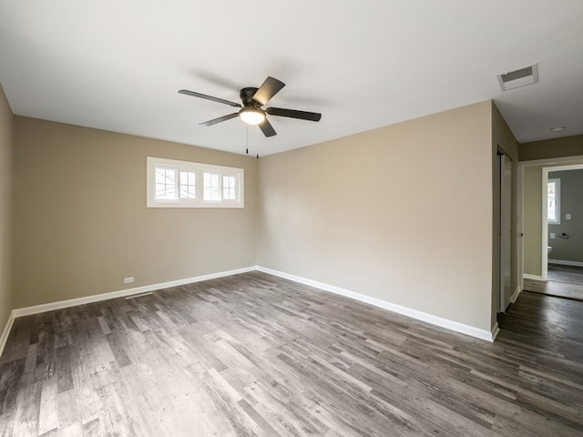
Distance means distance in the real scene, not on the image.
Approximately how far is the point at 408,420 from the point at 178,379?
1.78m

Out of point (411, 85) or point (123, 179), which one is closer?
point (411, 85)

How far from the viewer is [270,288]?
4496 mm

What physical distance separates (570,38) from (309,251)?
3890 millimetres

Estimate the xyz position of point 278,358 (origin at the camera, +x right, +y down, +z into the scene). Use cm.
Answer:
(-13, 134, 236)

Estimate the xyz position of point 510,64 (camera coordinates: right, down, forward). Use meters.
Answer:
(1.82, -1.28, 2.04)

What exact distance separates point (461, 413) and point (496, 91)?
2.89 m

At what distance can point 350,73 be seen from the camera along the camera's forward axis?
2.23 metres

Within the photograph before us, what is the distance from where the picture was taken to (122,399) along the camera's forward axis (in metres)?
1.83

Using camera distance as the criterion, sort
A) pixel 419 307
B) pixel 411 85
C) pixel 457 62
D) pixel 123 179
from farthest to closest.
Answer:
pixel 123 179 > pixel 419 307 > pixel 411 85 > pixel 457 62

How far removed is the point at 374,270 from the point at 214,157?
379 cm

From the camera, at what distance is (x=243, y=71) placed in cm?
220

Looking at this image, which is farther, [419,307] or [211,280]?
[211,280]

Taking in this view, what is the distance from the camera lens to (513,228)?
385 cm

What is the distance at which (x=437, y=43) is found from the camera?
1.82 metres

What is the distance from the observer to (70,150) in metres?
3.59

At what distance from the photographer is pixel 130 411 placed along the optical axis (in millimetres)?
1710

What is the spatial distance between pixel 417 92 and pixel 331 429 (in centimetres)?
303

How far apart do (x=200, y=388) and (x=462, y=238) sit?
10.1 feet

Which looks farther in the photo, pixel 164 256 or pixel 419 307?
pixel 164 256

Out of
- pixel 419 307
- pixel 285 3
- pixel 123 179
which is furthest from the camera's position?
pixel 123 179

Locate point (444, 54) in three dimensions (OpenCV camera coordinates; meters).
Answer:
(1.20, -1.30, 1.94)

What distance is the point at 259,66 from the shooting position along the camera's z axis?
2.13 m
